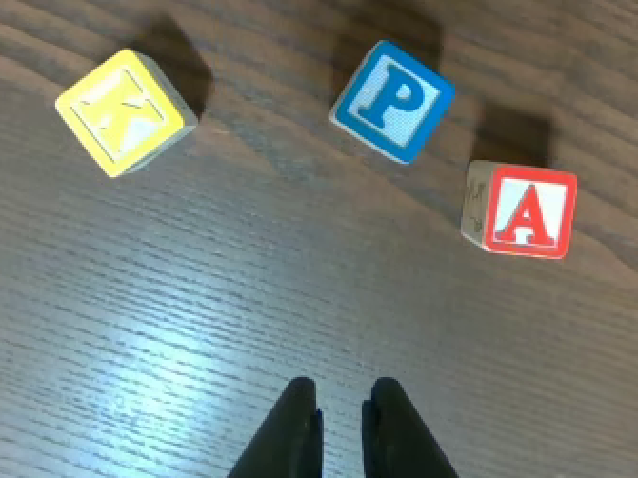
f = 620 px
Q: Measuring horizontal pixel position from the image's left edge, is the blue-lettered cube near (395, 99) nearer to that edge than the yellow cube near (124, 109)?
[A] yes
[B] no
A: B
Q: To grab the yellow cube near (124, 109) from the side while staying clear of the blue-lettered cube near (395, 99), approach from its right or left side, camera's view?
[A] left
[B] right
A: A
